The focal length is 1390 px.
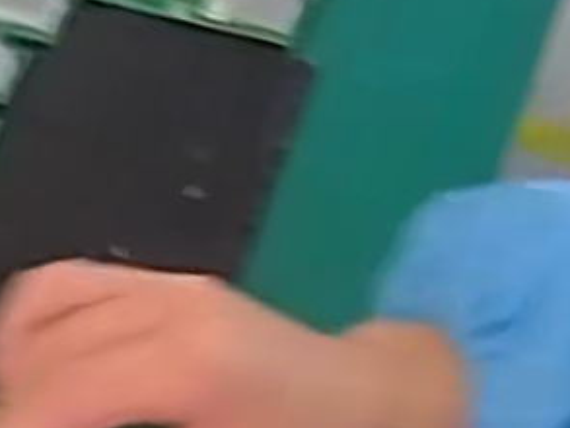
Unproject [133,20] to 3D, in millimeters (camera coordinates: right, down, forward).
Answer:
(-66, -85, 611)

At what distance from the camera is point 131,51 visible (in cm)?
59.8

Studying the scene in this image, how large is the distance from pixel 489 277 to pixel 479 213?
0.028 m

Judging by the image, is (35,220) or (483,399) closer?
(483,399)

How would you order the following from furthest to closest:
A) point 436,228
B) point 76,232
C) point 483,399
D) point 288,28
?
point 288,28 → point 76,232 → point 436,228 → point 483,399

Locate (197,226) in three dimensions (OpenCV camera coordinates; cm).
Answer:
(-3.4, 0.5, 54.6)

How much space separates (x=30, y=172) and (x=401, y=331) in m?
0.195

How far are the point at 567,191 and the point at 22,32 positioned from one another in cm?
27.0

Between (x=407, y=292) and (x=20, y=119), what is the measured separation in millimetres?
201

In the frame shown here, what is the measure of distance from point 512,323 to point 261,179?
0.172 m

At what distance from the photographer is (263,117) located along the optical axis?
0.575m

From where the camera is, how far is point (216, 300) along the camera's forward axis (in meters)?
0.400

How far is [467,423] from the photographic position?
41.2 centimetres

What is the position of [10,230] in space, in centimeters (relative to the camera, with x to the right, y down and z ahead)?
(-10.5, 0.6, 54.3)

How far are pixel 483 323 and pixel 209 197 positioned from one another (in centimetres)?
16.6

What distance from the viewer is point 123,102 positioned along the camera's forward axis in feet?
1.901

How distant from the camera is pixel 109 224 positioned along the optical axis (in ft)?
1.785

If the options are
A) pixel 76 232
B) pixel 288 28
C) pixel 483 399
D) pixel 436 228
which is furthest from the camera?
pixel 288 28

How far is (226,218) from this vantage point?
1.798ft

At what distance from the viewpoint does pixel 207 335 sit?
39.1 cm

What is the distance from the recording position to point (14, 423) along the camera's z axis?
1.221ft

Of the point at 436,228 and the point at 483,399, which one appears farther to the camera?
the point at 436,228
